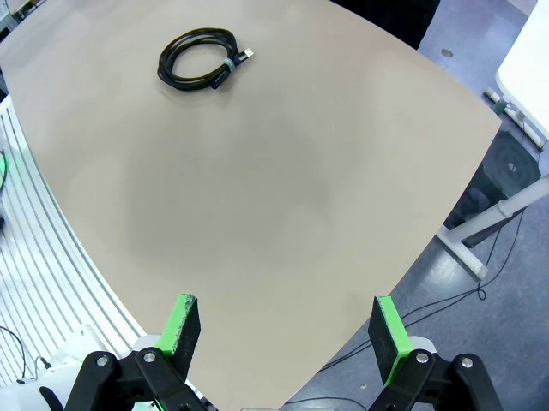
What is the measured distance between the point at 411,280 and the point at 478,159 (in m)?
0.96

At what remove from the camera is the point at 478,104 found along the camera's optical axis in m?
0.41

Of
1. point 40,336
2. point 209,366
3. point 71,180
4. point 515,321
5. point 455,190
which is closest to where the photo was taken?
point 209,366

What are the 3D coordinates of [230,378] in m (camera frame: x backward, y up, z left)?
(-0.322, -0.193, 0.052)

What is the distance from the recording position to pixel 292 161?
39.5 centimetres

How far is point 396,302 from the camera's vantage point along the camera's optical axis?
1.20m

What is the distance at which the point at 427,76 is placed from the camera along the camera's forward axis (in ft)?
1.42

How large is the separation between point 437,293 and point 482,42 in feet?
5.87

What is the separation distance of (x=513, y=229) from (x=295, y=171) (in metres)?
1.47

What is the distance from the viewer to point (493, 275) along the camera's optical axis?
1196 mm

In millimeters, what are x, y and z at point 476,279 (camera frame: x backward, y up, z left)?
(-1199, -312, -931)

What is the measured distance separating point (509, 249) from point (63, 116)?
177.5 centimetres

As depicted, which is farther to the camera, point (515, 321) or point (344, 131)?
point (515, 321)

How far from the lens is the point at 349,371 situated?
1136 millimetres

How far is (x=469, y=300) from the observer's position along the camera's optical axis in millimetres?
1176

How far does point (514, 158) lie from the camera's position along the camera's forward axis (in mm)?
894

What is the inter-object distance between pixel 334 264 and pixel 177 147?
0.26 m

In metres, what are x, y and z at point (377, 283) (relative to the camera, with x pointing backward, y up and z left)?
(-0.346, -0.085, -0.121)

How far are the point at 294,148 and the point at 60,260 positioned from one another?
0.51 m

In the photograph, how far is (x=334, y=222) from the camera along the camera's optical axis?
1.215 feet

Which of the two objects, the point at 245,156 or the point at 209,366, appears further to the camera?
the point at 245,156

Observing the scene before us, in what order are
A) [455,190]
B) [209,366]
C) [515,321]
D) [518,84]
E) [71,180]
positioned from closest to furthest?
[209,366], [455,190], [71,180], [518,84], [515,321]

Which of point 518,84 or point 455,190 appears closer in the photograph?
point 455,190
